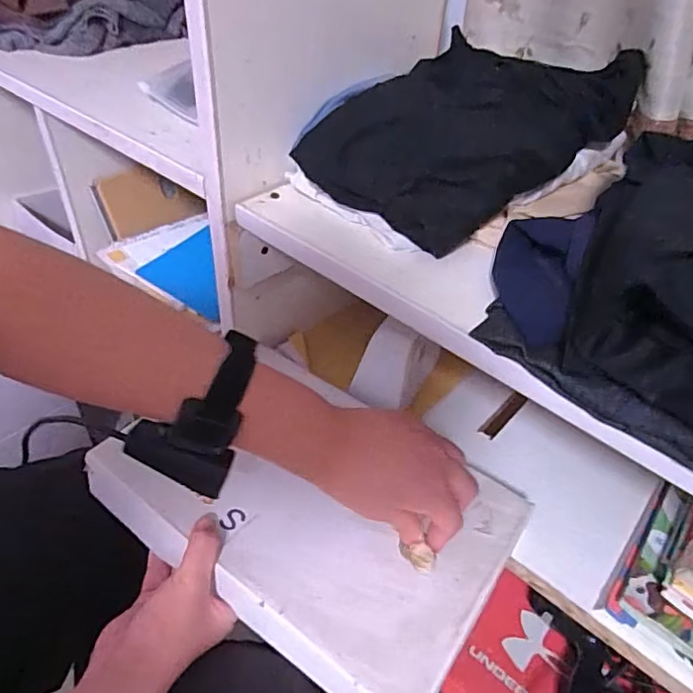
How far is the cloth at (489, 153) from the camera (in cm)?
45.8
